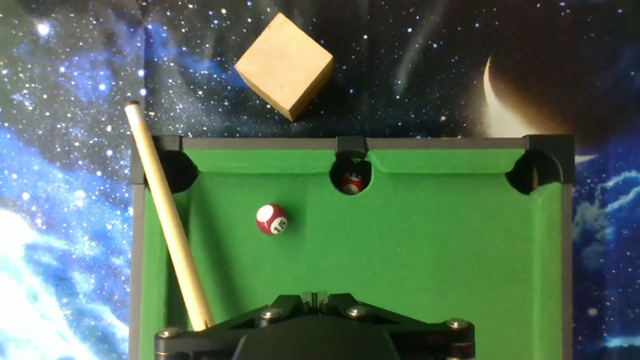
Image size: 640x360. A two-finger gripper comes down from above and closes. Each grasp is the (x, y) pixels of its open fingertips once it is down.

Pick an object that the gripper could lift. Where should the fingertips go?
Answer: [[256, 194], [290, 243]]

